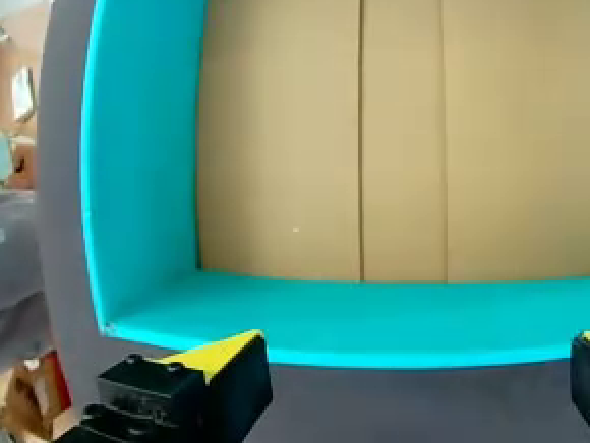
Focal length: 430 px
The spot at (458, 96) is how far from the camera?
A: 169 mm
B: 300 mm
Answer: B: 300 mm
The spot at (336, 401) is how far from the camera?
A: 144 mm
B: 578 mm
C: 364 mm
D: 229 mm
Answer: C: 364 mm
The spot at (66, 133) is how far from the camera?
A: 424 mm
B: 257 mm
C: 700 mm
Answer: A: 424 mm
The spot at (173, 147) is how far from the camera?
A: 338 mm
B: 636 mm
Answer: A: 338 mm
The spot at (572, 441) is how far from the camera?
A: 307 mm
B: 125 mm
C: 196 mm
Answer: A: 307 mm
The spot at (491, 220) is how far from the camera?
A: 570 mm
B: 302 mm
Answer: B: 302 mm
